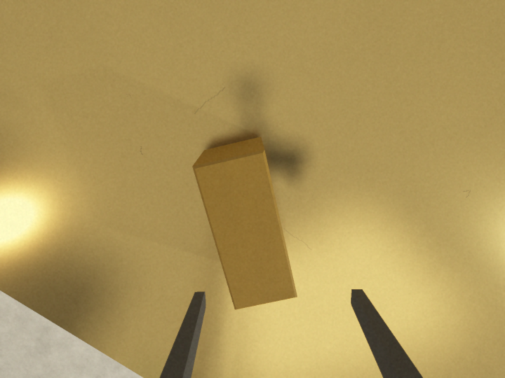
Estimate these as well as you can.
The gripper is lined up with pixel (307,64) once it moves 2.4 cm right and 11.1 cm up.
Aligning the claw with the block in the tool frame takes 1.6 cm left and 1.9 cm up.
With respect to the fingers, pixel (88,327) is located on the left.
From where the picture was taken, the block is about 19.1 cm away.
